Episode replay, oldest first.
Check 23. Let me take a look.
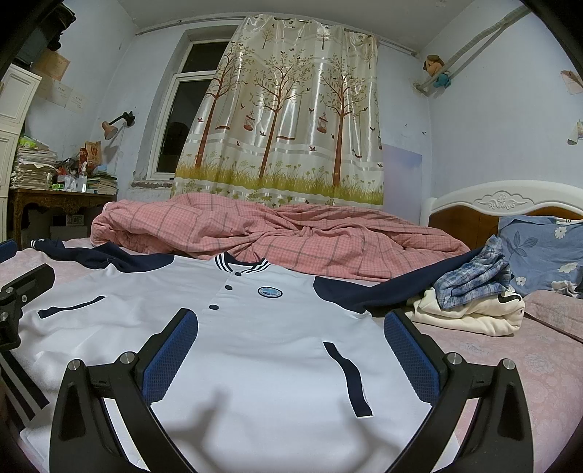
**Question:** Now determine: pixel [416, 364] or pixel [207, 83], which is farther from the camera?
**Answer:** Pixel [207, 83]

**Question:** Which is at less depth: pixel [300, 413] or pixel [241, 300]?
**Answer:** Pixel [300, 413]

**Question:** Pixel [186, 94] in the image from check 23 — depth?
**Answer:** 1433 millimetres

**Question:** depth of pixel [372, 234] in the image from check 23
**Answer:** 821 millimetres

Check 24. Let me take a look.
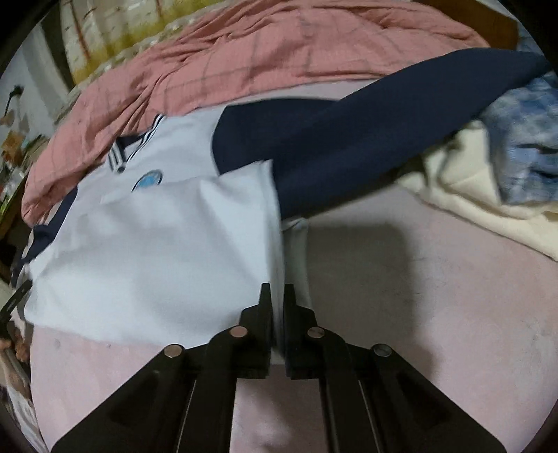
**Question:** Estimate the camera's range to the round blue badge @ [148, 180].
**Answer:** 263 millimetres

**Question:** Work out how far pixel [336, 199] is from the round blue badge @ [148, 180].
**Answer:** 259 millimetres

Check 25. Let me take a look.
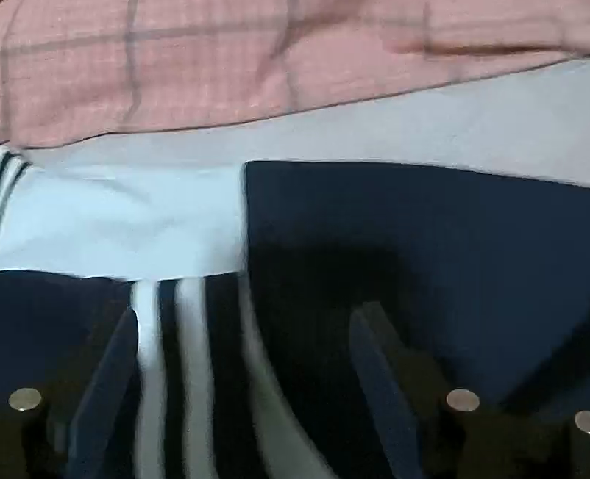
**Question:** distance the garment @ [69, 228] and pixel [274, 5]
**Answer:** 185 millimetres

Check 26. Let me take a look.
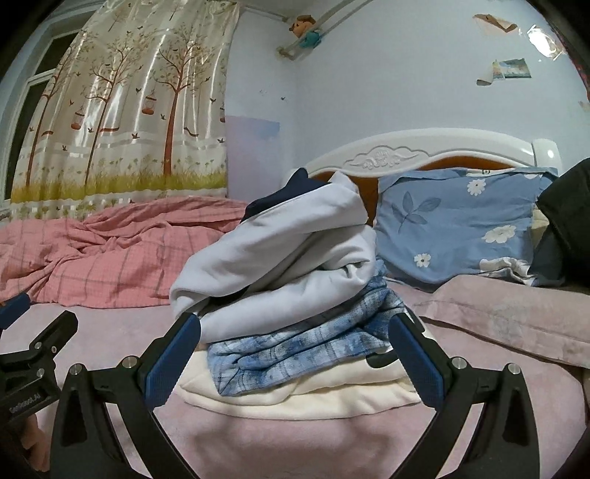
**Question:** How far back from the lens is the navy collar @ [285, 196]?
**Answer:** 156 millimetres

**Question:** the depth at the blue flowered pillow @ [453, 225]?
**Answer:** 529 millimetres

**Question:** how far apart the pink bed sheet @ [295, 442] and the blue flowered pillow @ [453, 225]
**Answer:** 640 millimetres

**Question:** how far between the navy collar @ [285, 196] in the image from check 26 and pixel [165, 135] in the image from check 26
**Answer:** 1188 millimetres

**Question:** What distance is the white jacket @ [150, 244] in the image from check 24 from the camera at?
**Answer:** 148 millimetres

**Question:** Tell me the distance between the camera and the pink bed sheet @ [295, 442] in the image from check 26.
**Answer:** 153 millimetres

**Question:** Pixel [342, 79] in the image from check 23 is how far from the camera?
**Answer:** 1296 millimetres

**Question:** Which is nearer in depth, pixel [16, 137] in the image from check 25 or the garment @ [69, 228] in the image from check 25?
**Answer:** The garment @ [69, 228] in the image from check 25

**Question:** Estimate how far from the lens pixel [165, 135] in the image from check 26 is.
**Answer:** 955 millimetres

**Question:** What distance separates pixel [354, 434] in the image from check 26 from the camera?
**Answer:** 158 millimetres

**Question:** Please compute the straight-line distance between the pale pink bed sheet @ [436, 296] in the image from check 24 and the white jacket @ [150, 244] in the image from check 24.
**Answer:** 209 millimetres

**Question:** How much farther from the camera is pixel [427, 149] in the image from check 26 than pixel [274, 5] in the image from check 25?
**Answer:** 410 millimetres

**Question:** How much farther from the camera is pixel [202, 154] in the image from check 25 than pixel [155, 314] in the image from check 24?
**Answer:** 149 millimetres

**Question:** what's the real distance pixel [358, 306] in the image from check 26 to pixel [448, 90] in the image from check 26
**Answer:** 952 millimetres

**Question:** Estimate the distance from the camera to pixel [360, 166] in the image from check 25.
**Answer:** 232 millimetres

